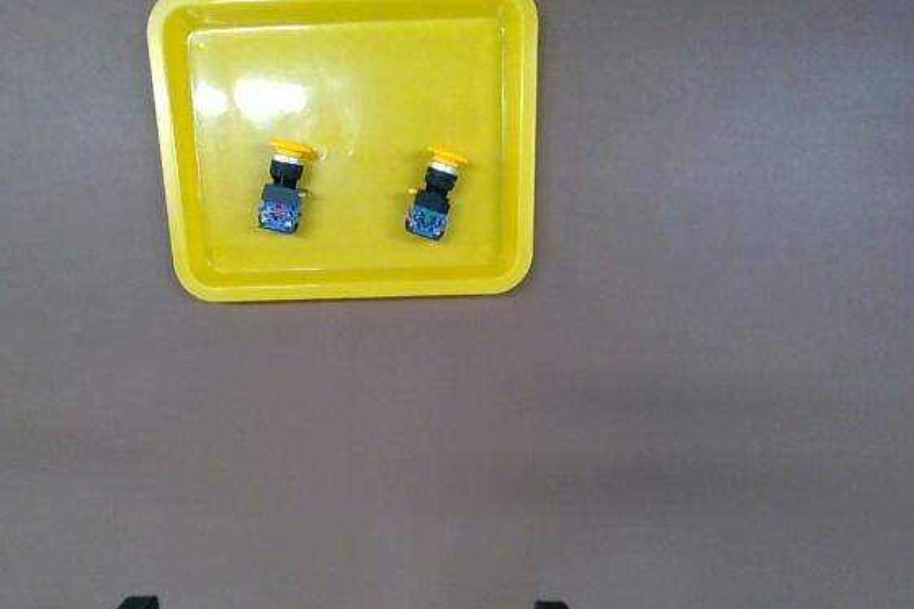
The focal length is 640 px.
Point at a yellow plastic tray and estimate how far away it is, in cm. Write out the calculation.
Position in the image: (370, 76)
Edge pixels: (161, 144), (533, 144)
Span in pixels = 533 - 161 = 372 px
Real span: about 33.5 cm
Distance = focal length * real span / span in pixels = 640 * 33.5 / 372 = 57.6 cm
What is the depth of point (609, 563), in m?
0.68
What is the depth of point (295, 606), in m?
0.71
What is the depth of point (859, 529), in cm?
66.6
